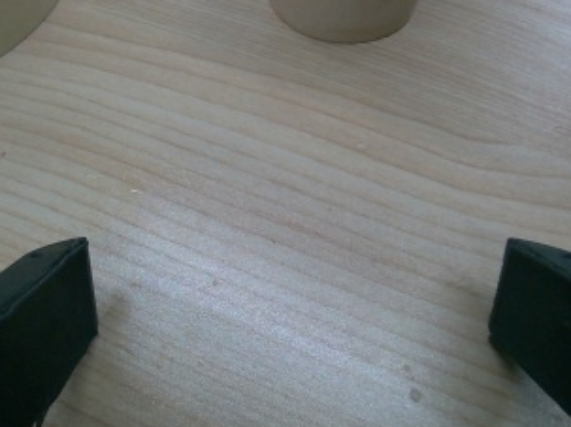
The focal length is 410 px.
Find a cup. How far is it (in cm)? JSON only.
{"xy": [334, 21], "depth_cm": 13.2}
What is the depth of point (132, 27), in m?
0.144
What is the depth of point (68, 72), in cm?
13.5
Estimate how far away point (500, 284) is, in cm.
8.2
